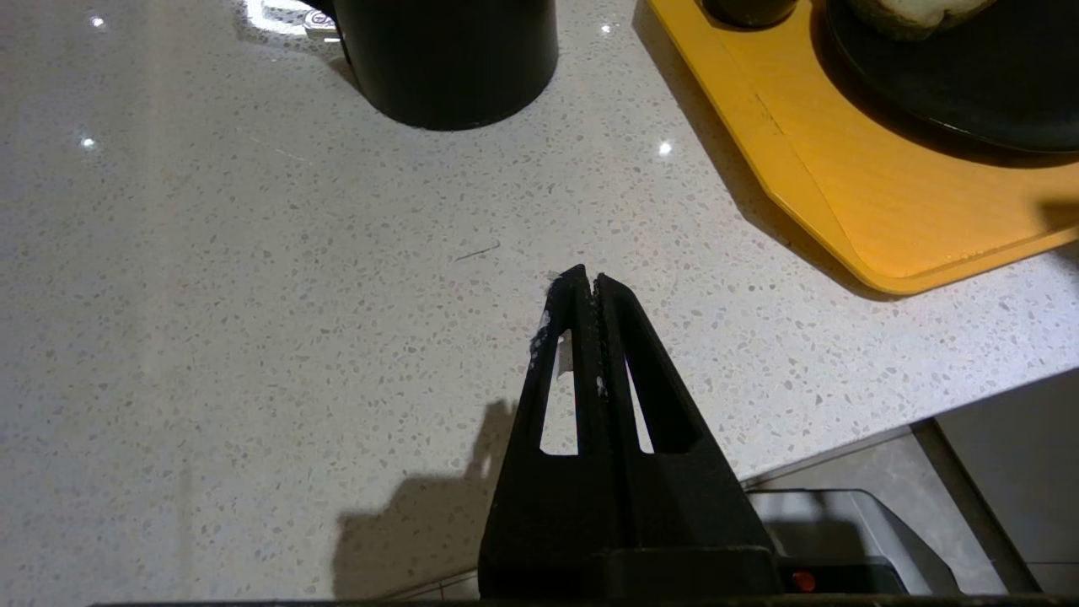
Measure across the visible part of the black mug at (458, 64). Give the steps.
Real size ≈ 12.3 cm
Endpoints: (349, 64), (555, 64)
Size in pixels = 555 − 349 = 206 px
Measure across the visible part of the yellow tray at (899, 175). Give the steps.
Real size ≈ 23.1 cm
Endpoints: (666, 30), (1027, 255)
Size in pixels = √((1027 − 666)² + (255 − 30)²) = 425 px
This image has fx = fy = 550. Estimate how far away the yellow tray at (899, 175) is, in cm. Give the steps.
Distance = focal length × real size ÷ size in pixels = 550 × 23.1 ÷ 425 = 29.9 cm
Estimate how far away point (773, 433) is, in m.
0.256
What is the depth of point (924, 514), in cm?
103.3
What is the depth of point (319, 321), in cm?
28.5
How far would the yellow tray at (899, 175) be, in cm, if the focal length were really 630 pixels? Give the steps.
Distance = focal length × real size ÷ size in pixels = 630 × 23.1 ÷ 425 = 34.2 cm
